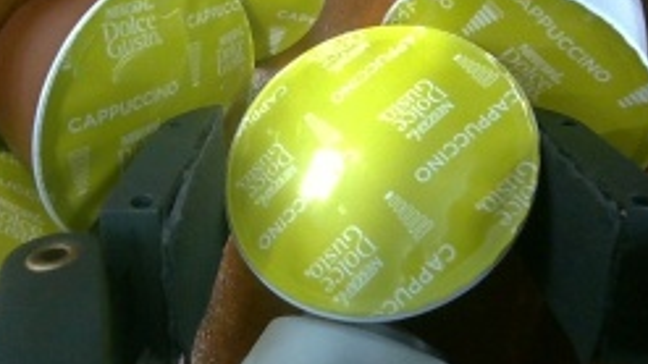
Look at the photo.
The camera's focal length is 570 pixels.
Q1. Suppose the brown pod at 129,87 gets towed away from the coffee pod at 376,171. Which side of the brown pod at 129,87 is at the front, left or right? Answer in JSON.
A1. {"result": "left"}

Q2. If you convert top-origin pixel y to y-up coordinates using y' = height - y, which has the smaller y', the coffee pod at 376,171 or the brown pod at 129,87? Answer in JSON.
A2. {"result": "the coffee pod"}

